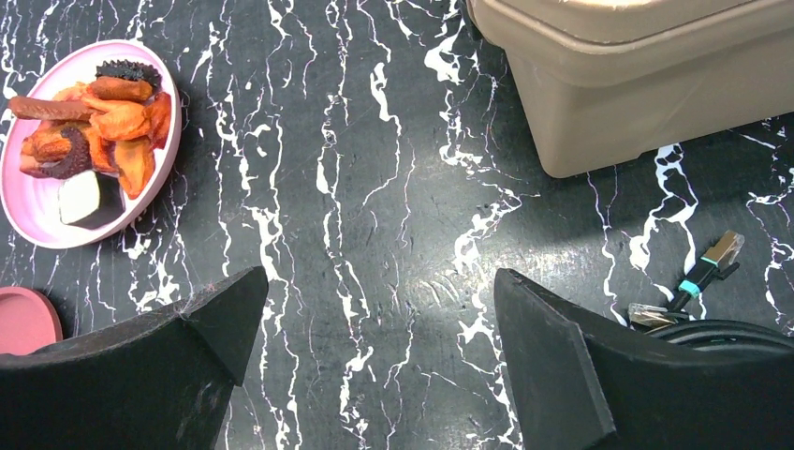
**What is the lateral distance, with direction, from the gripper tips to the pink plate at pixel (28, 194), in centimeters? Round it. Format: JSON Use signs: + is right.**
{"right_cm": -34}

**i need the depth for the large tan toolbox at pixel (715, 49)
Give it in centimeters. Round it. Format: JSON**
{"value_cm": 11}

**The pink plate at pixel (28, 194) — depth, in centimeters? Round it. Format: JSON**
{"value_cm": 38}

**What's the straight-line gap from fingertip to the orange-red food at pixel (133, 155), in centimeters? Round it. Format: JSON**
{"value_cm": 31}

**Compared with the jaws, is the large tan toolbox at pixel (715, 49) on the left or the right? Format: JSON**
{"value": "right"}

